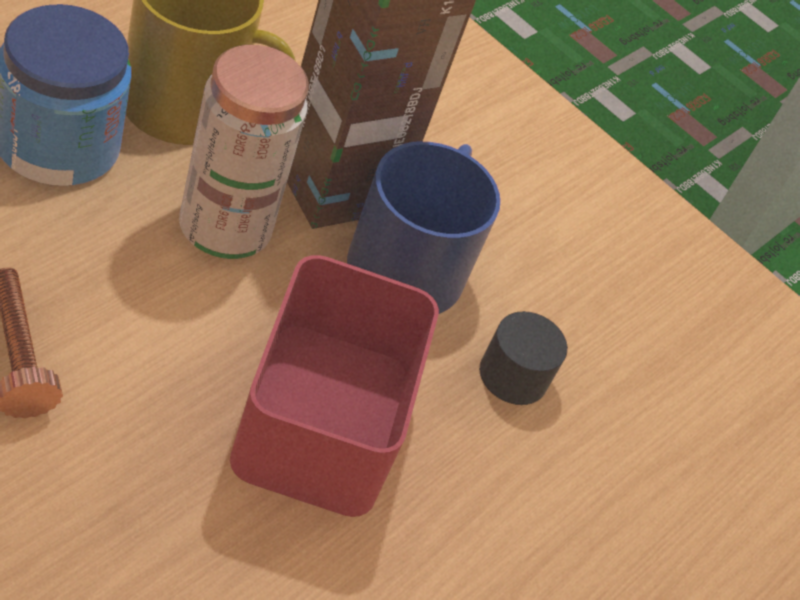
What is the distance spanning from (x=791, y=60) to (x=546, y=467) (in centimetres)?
172.8

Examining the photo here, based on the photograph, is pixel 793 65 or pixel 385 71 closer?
pixel 385 71

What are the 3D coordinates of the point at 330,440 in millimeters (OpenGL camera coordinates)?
(-41, -82, -820)

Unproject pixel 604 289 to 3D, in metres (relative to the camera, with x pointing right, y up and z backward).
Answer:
(0.154, 0.008, -1.055)

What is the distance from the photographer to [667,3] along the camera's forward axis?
2483mm

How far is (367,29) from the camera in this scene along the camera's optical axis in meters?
0.882

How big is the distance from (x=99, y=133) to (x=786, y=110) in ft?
3.833

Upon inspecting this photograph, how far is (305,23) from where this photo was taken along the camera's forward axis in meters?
1.159

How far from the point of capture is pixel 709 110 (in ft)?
7.619

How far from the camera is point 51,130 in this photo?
0.934 m

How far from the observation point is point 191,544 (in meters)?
0.835

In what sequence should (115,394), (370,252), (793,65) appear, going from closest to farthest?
(115,394) → (370,252) → (793,65)

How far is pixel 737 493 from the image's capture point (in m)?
0.966

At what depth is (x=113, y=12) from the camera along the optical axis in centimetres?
110.8

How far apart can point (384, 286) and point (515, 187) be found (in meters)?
0.231

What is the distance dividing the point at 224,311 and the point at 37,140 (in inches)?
6.68

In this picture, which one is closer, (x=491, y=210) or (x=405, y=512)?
(x=405, y=512)
